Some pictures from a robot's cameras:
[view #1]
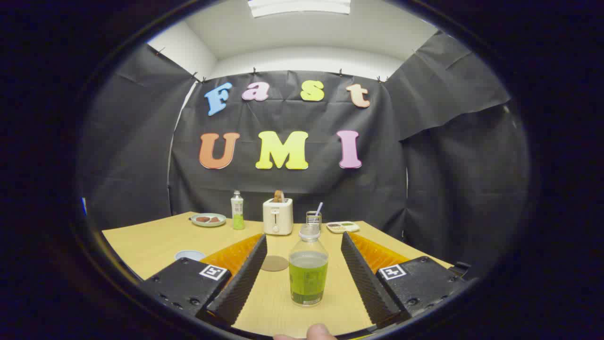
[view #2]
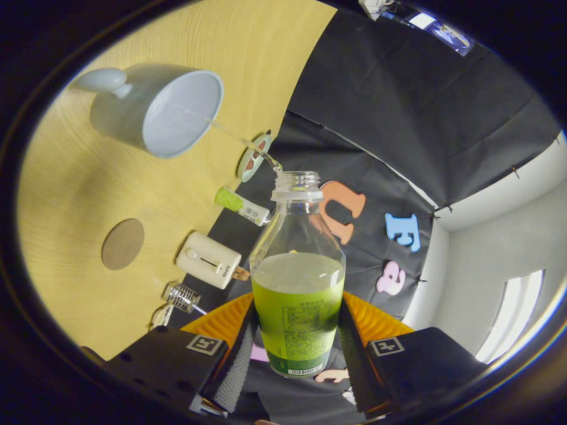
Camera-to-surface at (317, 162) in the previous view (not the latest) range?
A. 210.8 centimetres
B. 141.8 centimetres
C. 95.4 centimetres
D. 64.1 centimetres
C. 95.4 centimetres
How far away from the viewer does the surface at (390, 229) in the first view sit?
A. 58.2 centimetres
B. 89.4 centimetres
B. 89.4 centimetres
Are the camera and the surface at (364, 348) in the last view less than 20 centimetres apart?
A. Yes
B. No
A. Yes
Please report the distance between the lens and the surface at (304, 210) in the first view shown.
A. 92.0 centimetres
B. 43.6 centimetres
A. 92.0 centimetres
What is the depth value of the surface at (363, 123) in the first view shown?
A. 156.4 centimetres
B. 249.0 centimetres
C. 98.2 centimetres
C. 98.2 centimetres
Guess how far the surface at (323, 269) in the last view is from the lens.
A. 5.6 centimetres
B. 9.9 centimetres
B. 9.9 centimetres
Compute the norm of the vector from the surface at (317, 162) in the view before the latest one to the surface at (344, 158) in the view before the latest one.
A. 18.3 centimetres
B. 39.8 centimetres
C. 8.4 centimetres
A. 18.3 centimetres
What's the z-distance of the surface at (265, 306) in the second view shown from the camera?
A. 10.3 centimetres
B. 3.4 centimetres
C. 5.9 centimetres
A. 10.3 centimetres
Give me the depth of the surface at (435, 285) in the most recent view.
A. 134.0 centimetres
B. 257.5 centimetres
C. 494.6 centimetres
A. 134.0 centimetres
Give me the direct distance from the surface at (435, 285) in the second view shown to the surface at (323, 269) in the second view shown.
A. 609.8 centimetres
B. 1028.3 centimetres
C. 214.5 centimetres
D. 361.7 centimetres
C. 214.5 centimetres
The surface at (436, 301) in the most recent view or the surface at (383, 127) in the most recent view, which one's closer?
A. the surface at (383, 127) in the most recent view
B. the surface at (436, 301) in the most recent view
A. the surface at (383, 127) in the most recent view
